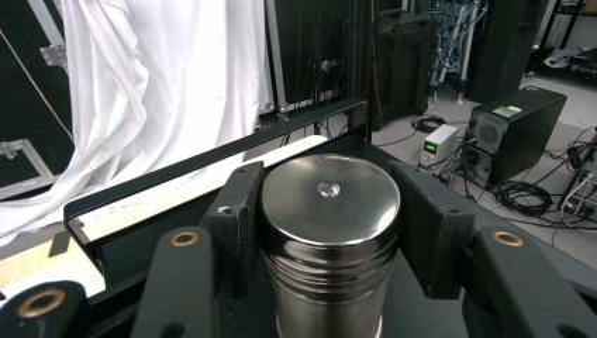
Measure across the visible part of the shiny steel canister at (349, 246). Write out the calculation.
Actual size ~ 3.3 cm
Endpoints: (264, 246), (396, 246)
Apparent size = 396 - 264 = 132 px
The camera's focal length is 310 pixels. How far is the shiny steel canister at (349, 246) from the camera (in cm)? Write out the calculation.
Distance from the camera = focal length * actual size / apparent size = 310 * 3.3 / 132 = 7.8 cm
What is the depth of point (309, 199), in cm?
7.8
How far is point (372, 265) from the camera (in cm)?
7.0
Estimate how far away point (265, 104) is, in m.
1.877
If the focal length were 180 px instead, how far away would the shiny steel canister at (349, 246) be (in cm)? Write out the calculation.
Distance from the camera = focal length * actual size / apparent size = 180 * 3.3 / 132 = 4.5 cm
